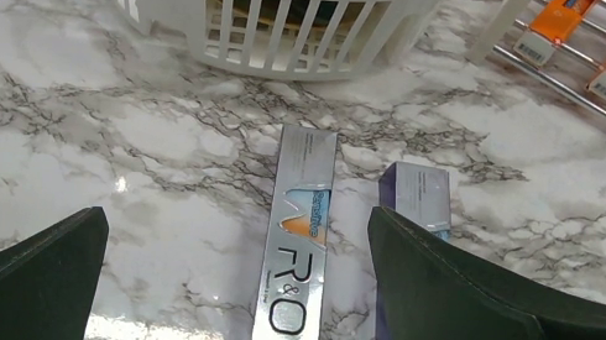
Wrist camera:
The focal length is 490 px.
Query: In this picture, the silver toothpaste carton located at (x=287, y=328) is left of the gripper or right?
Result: Going by the photo, right.
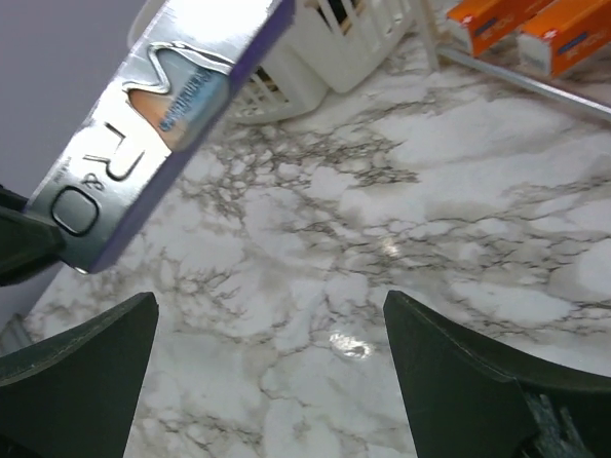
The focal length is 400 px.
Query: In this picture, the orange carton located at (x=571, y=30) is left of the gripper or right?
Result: Going by the photo, right.
